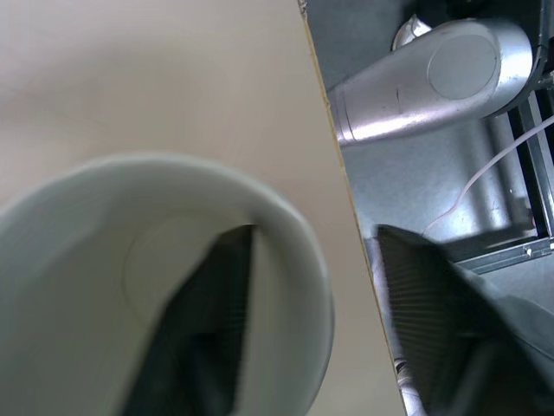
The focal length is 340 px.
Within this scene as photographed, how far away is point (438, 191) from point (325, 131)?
0.920 m

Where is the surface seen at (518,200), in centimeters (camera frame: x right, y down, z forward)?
(72.8, -2.7, 102.1)

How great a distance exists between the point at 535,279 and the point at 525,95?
3.331 feet

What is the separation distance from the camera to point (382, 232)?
3.78 inches

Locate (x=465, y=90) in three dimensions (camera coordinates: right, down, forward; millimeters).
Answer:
(170, -108, 306)

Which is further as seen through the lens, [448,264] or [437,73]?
[437,73]

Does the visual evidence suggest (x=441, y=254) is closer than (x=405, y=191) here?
Yes

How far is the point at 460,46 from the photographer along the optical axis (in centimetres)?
29.3

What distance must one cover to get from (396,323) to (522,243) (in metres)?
1.188

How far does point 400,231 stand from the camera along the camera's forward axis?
0.095m

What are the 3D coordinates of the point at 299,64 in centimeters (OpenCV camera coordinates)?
(1.1, -7.3, 17.1)

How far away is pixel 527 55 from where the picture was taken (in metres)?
0.293

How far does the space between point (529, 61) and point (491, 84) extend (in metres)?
0.039

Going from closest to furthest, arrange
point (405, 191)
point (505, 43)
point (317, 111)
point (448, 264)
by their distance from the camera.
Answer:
point (448, 264)
point (317, 111)
point (505, 43)
point (405, 191)

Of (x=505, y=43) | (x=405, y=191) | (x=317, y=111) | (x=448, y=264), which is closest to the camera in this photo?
(x=448, y=264)

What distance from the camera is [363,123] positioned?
38.3 cm

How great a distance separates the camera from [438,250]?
0.277 ft

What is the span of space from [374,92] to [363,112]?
0.025 m

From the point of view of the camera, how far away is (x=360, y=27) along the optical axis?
3.054 ft

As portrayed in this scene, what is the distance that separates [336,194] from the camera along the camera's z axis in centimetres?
17.5

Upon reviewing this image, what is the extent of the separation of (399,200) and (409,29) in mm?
448

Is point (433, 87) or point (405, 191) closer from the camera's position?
point (433, 87)

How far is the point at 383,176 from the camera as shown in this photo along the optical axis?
3.144 ft
